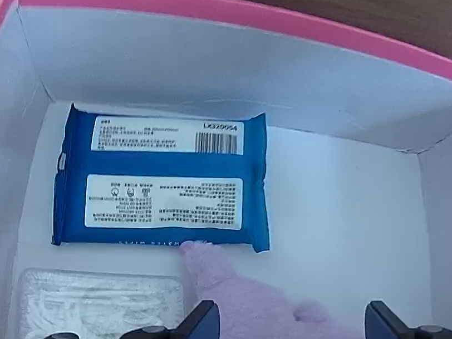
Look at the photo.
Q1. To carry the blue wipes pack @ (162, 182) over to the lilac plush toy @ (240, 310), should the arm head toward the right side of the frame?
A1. yes

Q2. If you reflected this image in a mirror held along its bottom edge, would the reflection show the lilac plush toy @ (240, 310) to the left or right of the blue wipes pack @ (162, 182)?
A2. right

